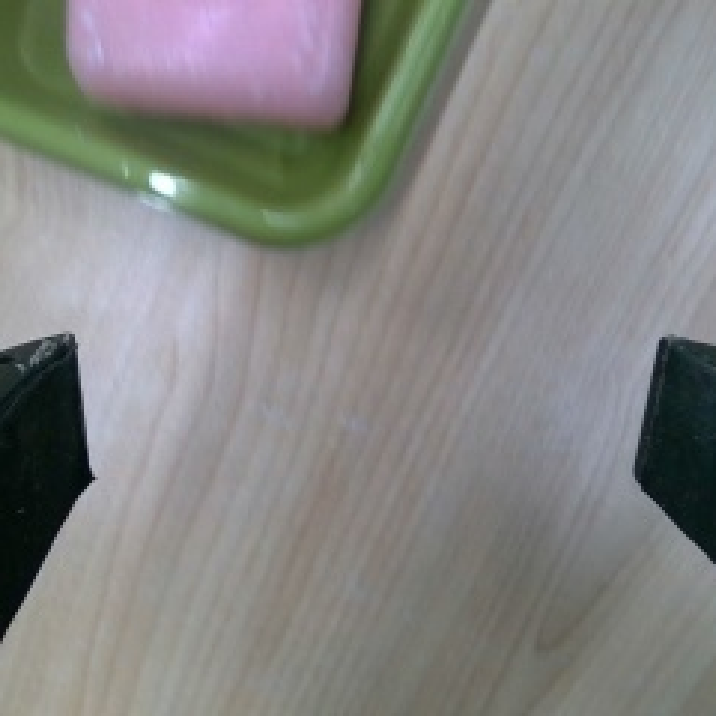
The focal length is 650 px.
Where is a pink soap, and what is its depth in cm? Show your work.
Pixel: (237, 61)
Edges: (70, 64), (353, 64)
Span in pixels = 353 - 70 = 283 px
Real span ~ 5.1 cm
Depth = focal length * real span / span in pixels = 650 * 5.1 / 283 = 11.7 cm
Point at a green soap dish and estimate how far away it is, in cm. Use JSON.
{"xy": [278, 186], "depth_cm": 12.8}
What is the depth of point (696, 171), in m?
0.15
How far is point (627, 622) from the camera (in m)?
0.18
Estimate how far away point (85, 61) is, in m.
0.12
